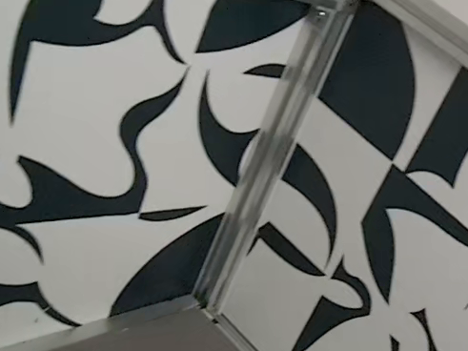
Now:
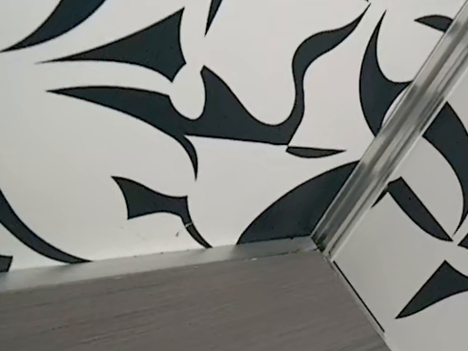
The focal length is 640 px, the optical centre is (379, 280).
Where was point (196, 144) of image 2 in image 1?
[33, 230]
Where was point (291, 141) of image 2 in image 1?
[141, 208]
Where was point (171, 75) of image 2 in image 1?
out of view
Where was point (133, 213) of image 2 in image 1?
out of view
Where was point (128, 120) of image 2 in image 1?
out of view
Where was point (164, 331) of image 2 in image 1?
out of view
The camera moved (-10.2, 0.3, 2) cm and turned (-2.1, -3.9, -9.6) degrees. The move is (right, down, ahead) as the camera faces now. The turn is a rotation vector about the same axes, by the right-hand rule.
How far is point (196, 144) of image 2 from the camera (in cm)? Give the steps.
Match in image 1: (33, 230)
Lens distortion: small, but non-square pixels can throw off triangulation
Depth: about 61.6 cm
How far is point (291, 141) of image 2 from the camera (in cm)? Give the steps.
Match in image 1: (141, 208)
Lens distortion: small, but non-square pixels can throw off triangulation
Depth: about 71.0 cm
